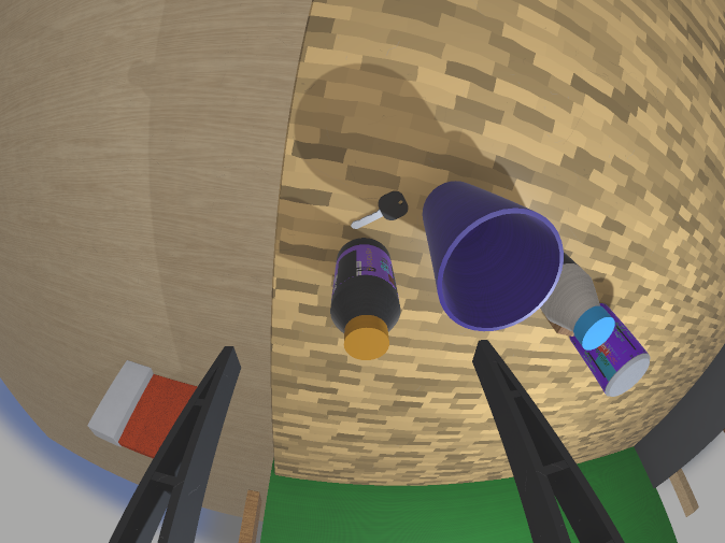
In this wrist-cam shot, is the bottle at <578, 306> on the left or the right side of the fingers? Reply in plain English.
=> To center on the bottle at <578, 306>, the arm must translate right.
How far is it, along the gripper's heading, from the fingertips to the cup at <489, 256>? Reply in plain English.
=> The forward offset of the cup at <489, 256> from the gripper's fingertips along the gripper's axis is 13.2 cm.
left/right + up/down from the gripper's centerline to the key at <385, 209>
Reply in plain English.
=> In the plane perpendicular to the gripper's axis, the tool must move to align with the key at <385, 209> by 2.9 cm right and 0.2 cm up.
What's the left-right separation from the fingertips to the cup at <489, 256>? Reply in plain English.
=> The side offset from the fingertips to the cup at <489, 256> works out to 11.5 cm right.
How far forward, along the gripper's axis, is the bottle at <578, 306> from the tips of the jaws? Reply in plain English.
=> Ignoring sideways offset, the bottle at <578, 306> is ahead of the fingertips along the gripper's axis by 5.5 cm.
